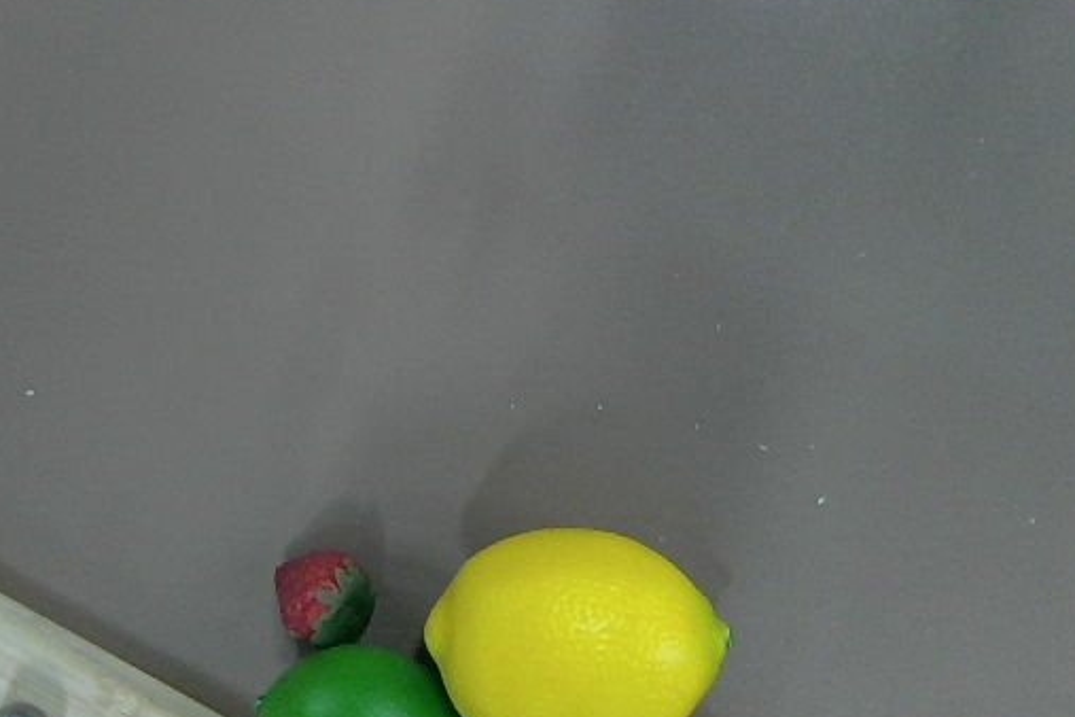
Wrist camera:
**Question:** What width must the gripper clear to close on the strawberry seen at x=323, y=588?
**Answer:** 3.1 centimeters

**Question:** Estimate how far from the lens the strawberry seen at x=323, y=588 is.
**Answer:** 32.9 centimeters

